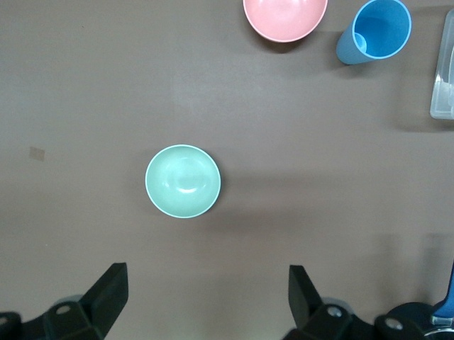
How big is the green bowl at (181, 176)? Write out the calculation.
True size ≈ 13.6 cm
Opposite edges: (145, 181), (220, 181)
Size in the image = 220 - 145 = 75 px
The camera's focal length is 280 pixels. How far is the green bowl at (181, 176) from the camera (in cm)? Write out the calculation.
Depth = focal length * true size / size in the image = 280 * 13.6 / 75 = 50.8 cm
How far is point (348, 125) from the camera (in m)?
0.516
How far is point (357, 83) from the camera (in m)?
0.503
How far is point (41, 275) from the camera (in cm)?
58.8
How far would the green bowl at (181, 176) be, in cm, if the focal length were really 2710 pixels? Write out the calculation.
Depth = focal length * true size / size in the image = 2710 * 13.6 / 75 = 491.4 cm
